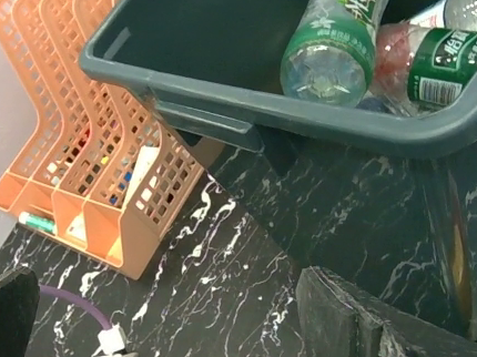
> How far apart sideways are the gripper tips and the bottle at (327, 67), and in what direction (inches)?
Just about 4.1 inches to the right.
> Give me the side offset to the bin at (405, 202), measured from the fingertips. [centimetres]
It's 11.7 centimetres to the right.
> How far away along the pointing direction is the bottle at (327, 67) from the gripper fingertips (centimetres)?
The bottle at (327, 67): 20.9 centimetres.
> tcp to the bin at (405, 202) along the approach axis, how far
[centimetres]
Roughly 7.7 centimetres ahead of the tips.
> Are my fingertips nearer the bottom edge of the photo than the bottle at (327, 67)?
Yes.
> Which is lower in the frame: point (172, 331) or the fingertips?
Point (172, 331) is lower in the frame.
